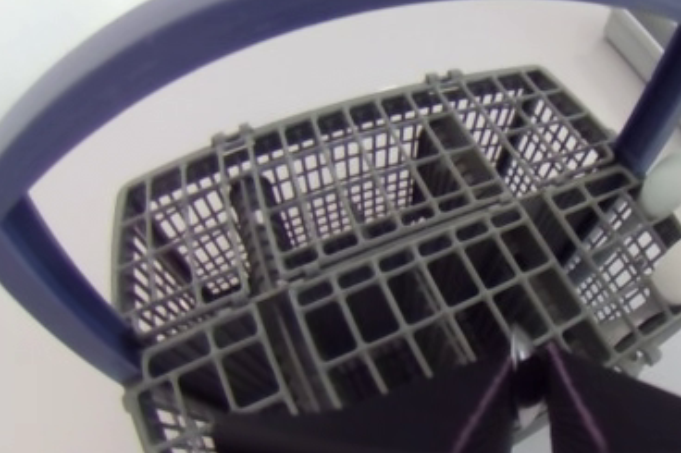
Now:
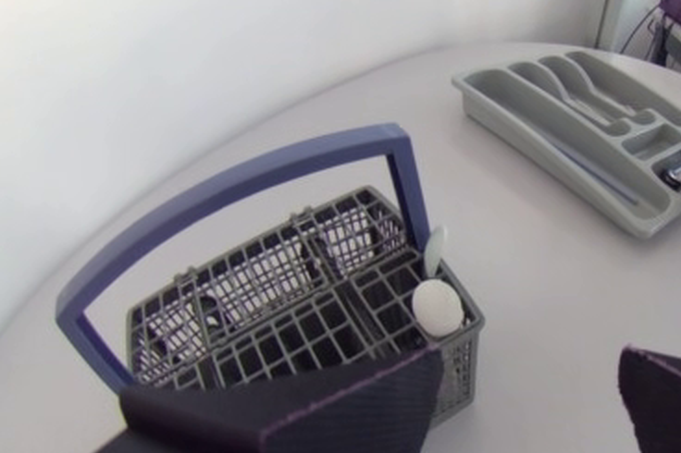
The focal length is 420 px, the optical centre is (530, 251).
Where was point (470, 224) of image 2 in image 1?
hidden
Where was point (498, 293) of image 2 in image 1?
hidden
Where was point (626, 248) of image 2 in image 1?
out of view
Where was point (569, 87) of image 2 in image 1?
out of view
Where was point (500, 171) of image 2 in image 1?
hidden
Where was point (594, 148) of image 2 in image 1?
out of view
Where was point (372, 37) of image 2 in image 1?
out of view
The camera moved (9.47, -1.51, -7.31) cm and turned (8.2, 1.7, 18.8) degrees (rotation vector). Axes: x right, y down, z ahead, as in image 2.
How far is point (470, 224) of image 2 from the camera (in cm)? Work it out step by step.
Match in image 1: hidden, so can't triangulate
Depth ≈ 44.7 cm
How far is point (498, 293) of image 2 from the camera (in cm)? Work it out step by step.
Match in image 1: hidden, so can't triangulate
Depth ≈ 39.1 cm
